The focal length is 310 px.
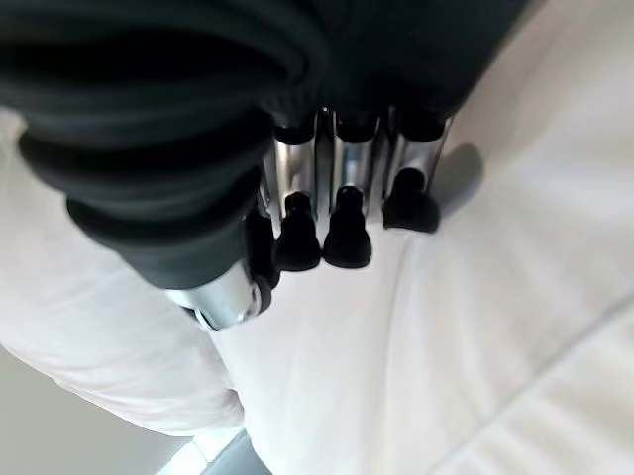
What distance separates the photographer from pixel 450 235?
12.7 cm

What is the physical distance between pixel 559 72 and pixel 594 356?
3.44 inches

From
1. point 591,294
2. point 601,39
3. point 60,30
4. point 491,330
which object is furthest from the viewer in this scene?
point 491,330

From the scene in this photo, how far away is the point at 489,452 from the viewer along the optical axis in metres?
0.142

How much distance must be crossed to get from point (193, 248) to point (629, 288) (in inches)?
4.81

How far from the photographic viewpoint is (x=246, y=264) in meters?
0.094

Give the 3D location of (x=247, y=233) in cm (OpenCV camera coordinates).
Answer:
(-1.8, -0.6, 10.2)

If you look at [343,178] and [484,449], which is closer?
[343,178]

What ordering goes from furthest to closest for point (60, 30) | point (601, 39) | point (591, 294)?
1. point (591, 294)
2. point (601, 39)
3. point (60, 30)

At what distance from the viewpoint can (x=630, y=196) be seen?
0.085 metres

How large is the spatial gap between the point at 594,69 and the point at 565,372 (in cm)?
9.5

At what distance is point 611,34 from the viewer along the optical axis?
7.3 centimetres

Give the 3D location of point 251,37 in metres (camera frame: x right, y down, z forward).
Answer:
(-0.008, -0.035, 0.052)

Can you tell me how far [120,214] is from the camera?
61mm

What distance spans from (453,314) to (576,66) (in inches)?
3.71

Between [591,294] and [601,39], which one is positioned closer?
[601,39]

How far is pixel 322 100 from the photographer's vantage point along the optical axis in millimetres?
78

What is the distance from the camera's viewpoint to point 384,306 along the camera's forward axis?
16.6 cm

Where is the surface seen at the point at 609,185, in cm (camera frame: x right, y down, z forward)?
(8.6, -1.9, 8.7)

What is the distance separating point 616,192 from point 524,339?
0.191 ft

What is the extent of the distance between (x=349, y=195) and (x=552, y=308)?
0.080 meters

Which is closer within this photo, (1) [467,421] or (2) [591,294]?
(2) [591,294]

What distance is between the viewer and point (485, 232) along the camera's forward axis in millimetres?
117
